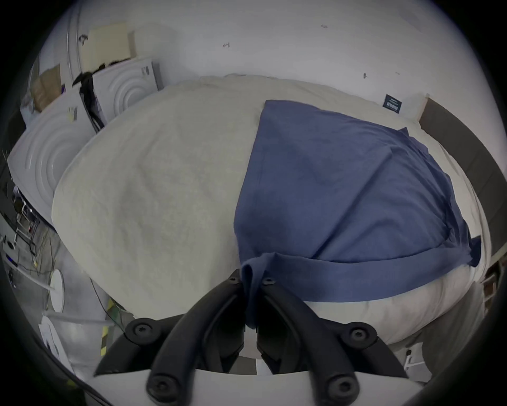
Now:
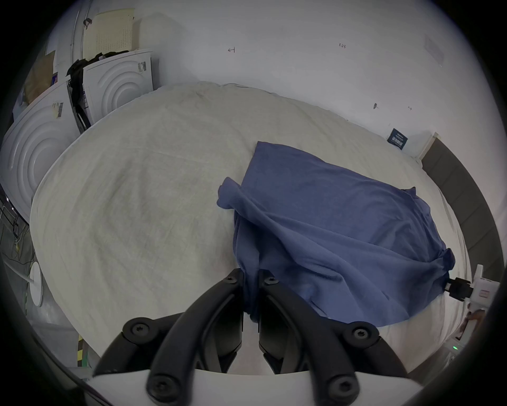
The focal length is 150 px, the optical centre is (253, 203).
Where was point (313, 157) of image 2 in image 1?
[312, 107]
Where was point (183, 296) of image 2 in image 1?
[228, 178]
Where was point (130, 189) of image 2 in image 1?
[170, 135]
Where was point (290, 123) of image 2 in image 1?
[290, 92]
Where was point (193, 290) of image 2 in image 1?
[236, 173]
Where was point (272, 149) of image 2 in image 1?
[279, 104]
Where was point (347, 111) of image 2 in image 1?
[340, 83]
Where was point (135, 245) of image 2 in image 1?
[181, 159]
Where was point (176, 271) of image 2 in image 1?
[220, 165]
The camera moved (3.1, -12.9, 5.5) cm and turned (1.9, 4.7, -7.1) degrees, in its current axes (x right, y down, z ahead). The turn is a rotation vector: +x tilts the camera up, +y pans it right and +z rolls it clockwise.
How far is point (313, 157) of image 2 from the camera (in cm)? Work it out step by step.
In image 1: (312, 107)
Lens distortion: too large to triangulate
Depth by eye: about 30.2 cm
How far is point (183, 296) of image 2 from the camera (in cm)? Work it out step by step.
In image 1: (228, 178)
Lens distortion: too large to triangulate
Depth by eye: about 13.0 cm
